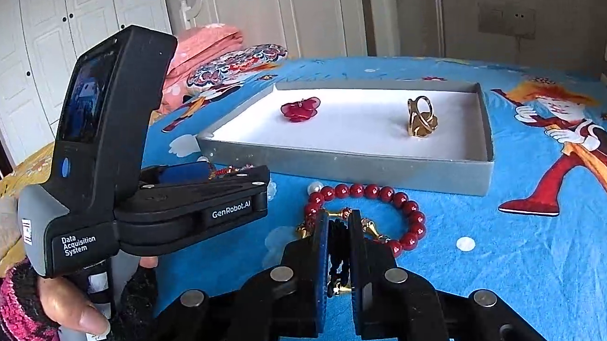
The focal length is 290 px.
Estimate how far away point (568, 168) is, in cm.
20.3
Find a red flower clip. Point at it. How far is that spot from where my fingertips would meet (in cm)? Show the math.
Where the fingertips would meet: at (339, 228), depth: about 12.9 cm
Red flower clip: at (305, 110), depth: about 34.7 cm
Forward = object depth - fingertip depth = 34.7 - 12.9 = 21.8 cm
Right of the fingertips: about -4.0 cm
Down from the fingertips: about -8.5 cm
Total distance = sqrt(forward^2 + right^2 + down^2) = sqrt(21.8^2 + (-4.0)^2 + (-8.5)^2) = 23.7 cm
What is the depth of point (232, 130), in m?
0.348
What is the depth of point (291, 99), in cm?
40.9
